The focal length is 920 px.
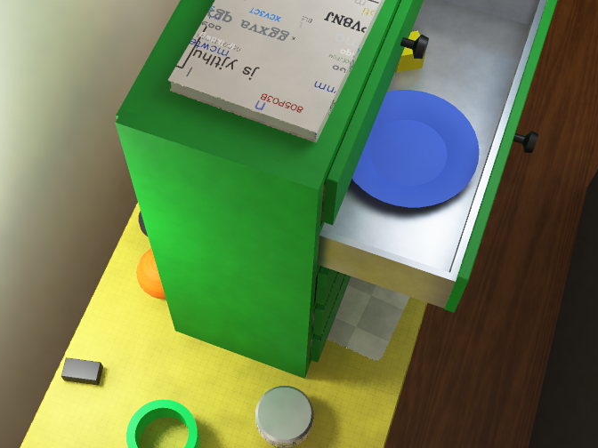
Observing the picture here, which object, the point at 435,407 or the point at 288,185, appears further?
the point at 435,407

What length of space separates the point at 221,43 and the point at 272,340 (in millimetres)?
503

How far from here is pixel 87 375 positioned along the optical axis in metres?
1.356

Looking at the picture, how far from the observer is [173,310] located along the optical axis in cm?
133.3

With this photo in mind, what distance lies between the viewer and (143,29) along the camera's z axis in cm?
181.0

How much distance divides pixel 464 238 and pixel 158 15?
1069 millimetres

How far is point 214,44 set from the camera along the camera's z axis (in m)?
0.927

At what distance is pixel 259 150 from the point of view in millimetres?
891

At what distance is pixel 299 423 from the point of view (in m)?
1.317

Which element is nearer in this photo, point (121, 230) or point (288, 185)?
point (288, 185)

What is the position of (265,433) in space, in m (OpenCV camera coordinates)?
(-0.048, 0.300, 1.311)

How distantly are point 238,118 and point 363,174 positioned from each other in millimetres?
259

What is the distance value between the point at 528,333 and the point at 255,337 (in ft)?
3.931

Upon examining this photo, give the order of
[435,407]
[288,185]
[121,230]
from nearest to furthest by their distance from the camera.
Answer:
[288,185] < [121,230] < [435,407]

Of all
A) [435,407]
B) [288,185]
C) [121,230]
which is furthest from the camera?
[435,407]

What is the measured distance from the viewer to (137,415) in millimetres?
1305

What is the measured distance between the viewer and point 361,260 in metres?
1.032

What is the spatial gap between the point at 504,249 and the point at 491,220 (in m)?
0.087

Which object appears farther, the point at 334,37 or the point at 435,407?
the point at 435,407

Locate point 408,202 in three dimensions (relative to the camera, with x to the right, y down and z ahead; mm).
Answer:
(131, -26, 1103)

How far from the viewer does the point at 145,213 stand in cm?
106.9

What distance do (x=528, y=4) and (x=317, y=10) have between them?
1.298 ft

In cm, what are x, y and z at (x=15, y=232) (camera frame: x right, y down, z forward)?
(-47.2, 1.4, 151.7)
